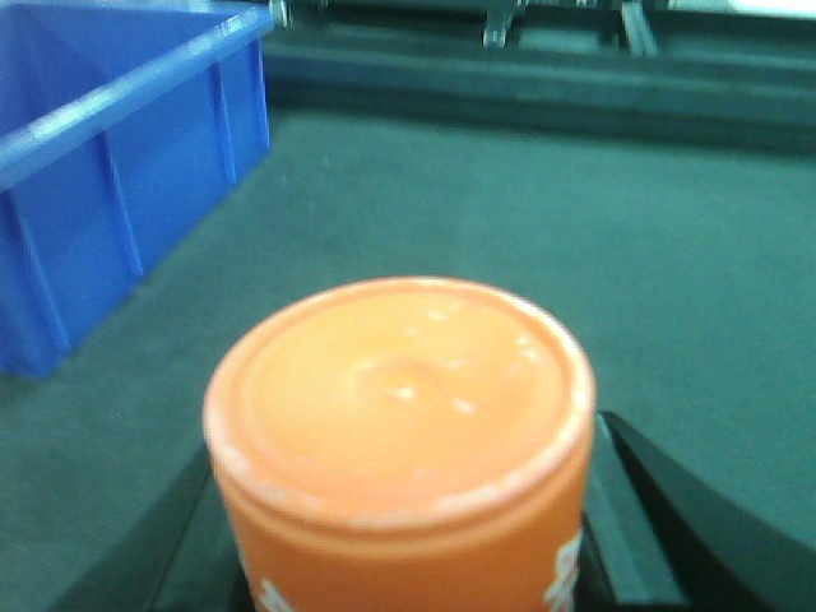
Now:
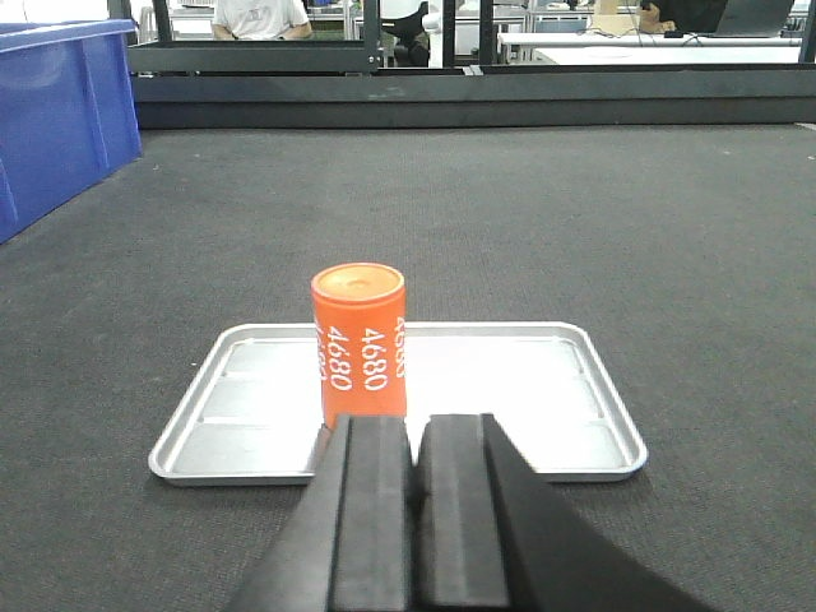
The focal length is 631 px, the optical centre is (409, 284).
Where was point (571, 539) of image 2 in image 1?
on the gripper
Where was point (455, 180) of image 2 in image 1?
[613, 245]
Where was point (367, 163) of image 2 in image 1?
[510, 198]
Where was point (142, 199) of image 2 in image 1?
[266, 235]
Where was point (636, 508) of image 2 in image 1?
out of view
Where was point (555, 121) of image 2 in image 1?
[739, 145]
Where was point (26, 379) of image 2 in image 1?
hidden
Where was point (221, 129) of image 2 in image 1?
[351, 114]
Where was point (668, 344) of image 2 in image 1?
out of view
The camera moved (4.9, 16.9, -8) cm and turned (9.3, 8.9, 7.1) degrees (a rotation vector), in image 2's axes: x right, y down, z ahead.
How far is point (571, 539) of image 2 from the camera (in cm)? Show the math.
Same point in image 1: it moves with the camera, so can't triangulate
Depth by eye ≈ 7.8 cm
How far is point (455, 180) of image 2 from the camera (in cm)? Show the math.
Same point in image 1: (613, 245)
Lens distortion: small
Corrected for the turn = (613, 245) rotated by (-9.3, -8.9, -7.1) degrees = (509, 329)
Shift in y = 329 − 180 = 149 px
Pixels from centre = 329 − 284 = 45 px
Depth = (focal length × move down − pixels from centre × move ahead) / shift = (631 × 16.9 − 45 × (-8)) / 149 = (10663.9 − (-360)) / 149 = 11023.9 / 149 = 74.0 cm
